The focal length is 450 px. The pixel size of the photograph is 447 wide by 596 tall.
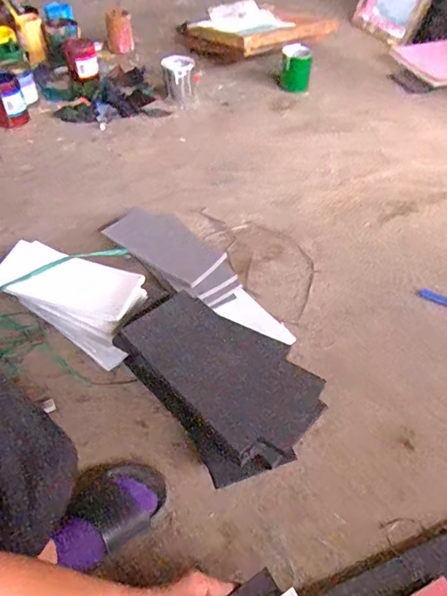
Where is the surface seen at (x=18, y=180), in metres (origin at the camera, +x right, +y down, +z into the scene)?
(-0.591, -0.338, 1.289)

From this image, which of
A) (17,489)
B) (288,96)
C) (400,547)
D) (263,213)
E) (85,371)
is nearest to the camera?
(17,489)

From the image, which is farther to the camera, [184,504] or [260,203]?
[260,203]

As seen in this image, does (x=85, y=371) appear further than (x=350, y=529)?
Yes

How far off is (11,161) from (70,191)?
0.610 feet

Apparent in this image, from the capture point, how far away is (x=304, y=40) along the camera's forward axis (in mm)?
1479

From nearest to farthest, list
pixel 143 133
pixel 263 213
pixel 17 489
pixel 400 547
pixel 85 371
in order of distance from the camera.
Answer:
pixel 17 489, pixel 400 547, pixel 85 371, pixel 263 213, pixel 143 133

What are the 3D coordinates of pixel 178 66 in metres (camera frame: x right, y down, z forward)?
(-0.142, -0.731, 1.409)

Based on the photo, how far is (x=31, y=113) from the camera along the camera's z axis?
1.32m

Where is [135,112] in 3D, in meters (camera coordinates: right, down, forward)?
(-0.286, -0.602, 1.454)

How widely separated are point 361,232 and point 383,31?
1.12 meters

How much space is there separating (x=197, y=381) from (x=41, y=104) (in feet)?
3.68

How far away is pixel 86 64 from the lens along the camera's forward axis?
147.9cm

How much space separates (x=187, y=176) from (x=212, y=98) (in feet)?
1.40

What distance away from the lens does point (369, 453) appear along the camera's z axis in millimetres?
739

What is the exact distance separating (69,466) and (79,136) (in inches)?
41.81

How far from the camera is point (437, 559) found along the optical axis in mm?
641

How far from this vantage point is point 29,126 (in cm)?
132.8

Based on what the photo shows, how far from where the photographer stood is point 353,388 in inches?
32.26

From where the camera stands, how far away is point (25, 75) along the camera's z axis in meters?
1.43

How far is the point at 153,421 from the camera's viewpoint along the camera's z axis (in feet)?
2.49

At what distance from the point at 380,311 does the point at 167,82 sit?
1.00 metres

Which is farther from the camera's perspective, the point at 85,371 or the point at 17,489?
the point at 85,371
